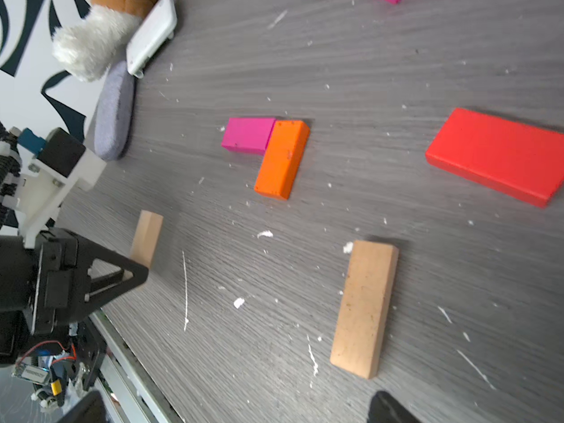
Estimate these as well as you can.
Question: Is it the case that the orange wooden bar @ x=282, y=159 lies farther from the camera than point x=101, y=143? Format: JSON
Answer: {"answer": false}

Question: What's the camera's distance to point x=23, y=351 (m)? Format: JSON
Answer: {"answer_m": 0.332}

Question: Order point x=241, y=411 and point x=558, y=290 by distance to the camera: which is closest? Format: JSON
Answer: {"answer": "point x=558, y=290"}

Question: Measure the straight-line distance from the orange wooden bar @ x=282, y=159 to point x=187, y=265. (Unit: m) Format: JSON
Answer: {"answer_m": 0.145}

